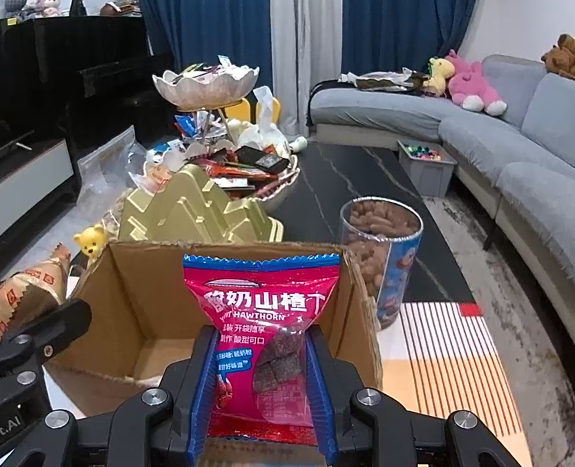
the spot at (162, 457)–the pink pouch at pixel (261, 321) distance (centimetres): 5.7
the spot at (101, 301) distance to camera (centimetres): 27.0
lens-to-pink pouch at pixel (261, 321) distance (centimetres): 10.8
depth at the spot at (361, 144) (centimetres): 185.9
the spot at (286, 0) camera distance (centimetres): 204.7
